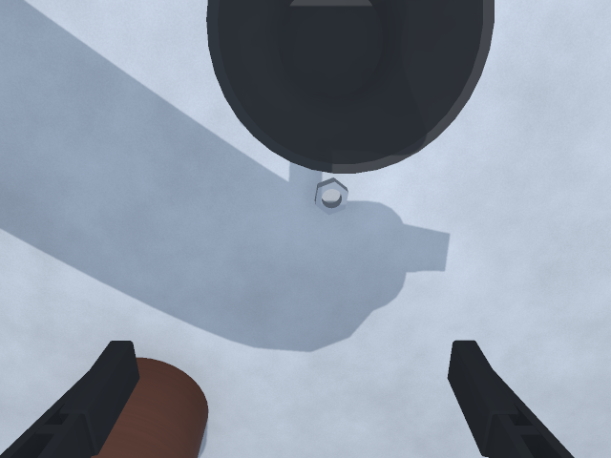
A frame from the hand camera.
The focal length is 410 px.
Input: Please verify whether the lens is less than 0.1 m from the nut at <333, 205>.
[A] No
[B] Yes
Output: A
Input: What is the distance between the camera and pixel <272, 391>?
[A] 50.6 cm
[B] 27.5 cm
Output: B
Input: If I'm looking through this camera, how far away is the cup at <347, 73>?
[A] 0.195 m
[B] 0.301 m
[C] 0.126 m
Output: A
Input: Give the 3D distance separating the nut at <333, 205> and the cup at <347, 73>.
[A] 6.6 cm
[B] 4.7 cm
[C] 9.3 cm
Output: A
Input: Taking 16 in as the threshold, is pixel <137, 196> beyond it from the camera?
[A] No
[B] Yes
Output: A
